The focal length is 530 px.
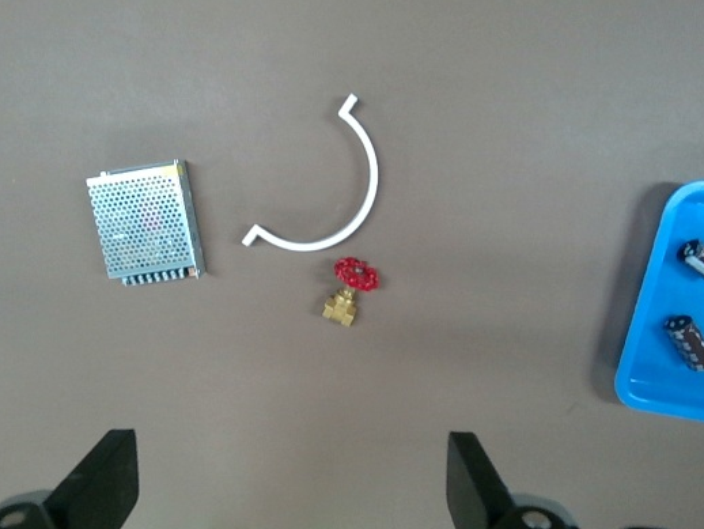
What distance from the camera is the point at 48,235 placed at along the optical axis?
585 mm

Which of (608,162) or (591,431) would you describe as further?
(591,431)

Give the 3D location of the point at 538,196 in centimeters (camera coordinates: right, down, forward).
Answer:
(20.8, -7.6, 59.8)

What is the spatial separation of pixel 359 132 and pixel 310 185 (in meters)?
0.08

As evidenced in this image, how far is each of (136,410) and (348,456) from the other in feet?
0.87

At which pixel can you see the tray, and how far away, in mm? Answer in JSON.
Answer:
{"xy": [655, 337], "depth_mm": 632}

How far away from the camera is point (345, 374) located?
0.63 m

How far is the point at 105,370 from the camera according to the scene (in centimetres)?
61.7

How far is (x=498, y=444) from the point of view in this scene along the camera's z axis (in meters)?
0.65

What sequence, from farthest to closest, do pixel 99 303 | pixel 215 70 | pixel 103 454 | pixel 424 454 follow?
pixel 424 454 > pixel 99 303 > pixel 215 70 > pixel 103 454

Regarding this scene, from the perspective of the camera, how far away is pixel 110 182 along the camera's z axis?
0.54 meters

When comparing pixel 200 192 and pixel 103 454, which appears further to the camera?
pixel 200 192

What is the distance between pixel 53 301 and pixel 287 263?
28.0 cm

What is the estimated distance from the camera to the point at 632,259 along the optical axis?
61.6cm

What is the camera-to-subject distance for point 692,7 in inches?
22.35

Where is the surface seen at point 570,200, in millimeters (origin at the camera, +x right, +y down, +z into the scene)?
(243, -72, 600)

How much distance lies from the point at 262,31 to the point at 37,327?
1.407 feet

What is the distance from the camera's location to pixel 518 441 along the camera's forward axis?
0.65m
